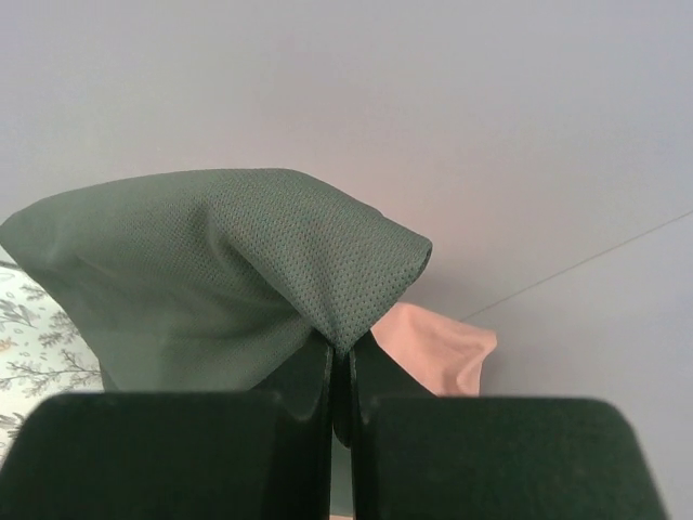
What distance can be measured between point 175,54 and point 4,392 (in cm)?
33.1

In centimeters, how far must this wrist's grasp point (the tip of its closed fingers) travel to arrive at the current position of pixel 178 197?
7.2

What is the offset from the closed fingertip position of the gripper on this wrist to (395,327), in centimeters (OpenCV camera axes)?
(4.8, 4.1, 25.9)

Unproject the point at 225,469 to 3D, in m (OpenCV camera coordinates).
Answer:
(-0.009, 0.015, 0.030)

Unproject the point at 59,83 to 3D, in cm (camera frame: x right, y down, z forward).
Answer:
(-18.1, -11.3, 26.4)

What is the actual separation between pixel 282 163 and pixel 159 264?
0.576 feet

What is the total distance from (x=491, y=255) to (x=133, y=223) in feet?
1.107

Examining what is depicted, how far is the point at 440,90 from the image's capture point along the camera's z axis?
257mm

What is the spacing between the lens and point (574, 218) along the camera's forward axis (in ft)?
1.170

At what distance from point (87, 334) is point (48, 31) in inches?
6.69

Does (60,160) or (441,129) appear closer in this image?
(441,129)

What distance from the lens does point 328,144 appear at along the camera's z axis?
0.299 metres

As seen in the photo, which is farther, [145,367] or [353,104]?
[353,104]

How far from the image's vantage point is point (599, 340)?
0.380m

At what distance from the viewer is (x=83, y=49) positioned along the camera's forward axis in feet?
0.796

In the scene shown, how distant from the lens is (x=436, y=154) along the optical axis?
302mm

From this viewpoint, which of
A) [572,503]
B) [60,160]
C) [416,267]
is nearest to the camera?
[572,503]

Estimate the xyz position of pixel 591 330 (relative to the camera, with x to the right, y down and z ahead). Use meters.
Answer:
(0.226, 0.061, 0.389)

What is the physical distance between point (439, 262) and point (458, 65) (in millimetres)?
222

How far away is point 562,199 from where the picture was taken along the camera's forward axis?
337mm

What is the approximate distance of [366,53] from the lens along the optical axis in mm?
238

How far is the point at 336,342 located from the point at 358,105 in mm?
201

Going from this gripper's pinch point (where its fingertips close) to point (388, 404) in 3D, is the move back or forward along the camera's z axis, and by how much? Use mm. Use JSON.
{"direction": "back", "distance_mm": 114}

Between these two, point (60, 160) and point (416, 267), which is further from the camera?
point (60, 160)

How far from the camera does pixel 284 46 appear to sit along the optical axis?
23.6 cm

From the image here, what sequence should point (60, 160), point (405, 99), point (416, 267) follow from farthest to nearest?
point (60, 160) > point (405, 99) > point (416, 267)

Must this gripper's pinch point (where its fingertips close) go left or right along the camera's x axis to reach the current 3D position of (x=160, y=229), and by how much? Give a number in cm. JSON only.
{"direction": "left", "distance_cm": 6.5}
